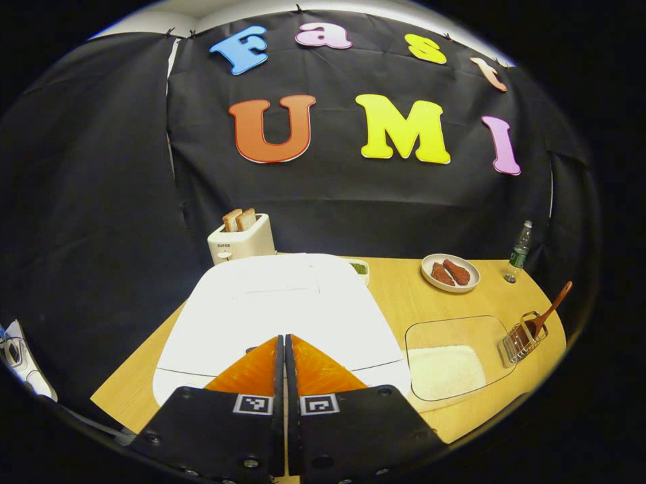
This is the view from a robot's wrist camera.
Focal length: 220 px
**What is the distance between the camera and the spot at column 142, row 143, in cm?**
46.8

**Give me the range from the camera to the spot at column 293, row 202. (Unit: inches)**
29.0

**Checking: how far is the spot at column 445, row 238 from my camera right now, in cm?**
76.5

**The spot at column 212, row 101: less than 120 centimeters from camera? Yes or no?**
Yes

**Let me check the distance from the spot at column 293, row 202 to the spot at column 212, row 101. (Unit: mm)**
567

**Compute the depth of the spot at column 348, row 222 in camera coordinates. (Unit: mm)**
764

